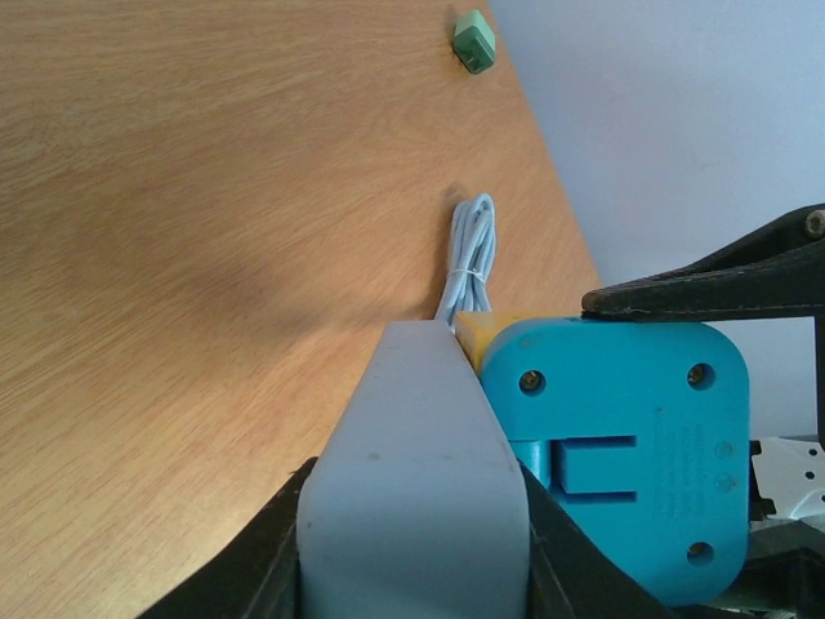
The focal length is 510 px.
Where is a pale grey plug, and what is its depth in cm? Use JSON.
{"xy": [413, 477], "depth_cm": 6.2}
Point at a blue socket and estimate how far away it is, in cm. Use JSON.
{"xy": [624, 451], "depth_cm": 10.9}
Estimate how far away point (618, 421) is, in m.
0.109
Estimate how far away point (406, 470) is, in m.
0.063
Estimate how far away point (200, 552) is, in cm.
20.3
